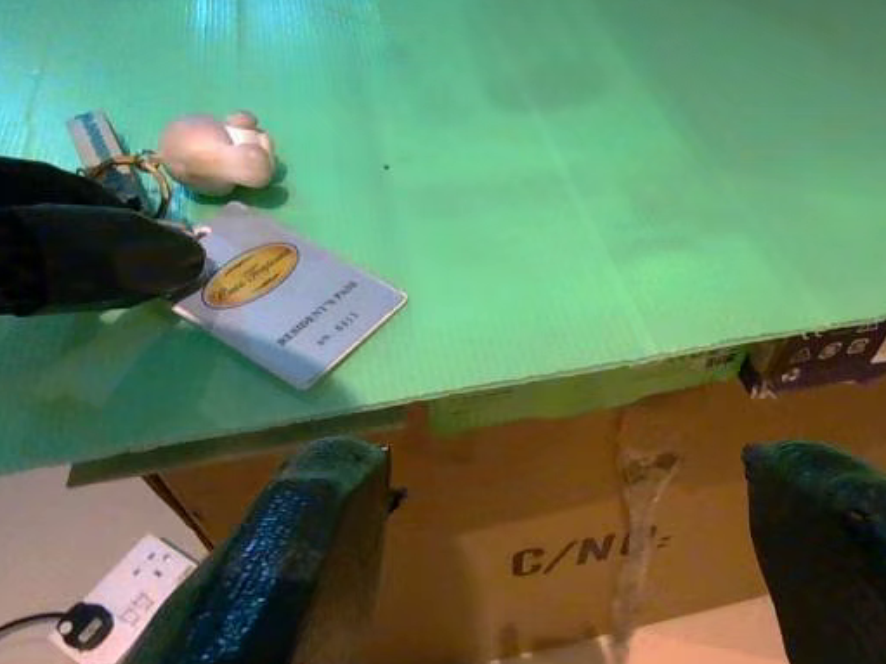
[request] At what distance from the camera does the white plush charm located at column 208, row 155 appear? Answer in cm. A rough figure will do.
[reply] 24 centimetres
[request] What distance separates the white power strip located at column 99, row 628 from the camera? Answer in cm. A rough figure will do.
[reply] 68 centimetres
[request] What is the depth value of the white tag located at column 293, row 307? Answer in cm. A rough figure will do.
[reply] 22 centimetres
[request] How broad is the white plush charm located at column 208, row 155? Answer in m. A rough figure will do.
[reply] 0.04 metres
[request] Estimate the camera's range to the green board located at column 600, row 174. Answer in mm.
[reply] 269 millimetres
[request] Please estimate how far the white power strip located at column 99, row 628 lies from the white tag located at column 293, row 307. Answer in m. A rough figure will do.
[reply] 0.63 metres
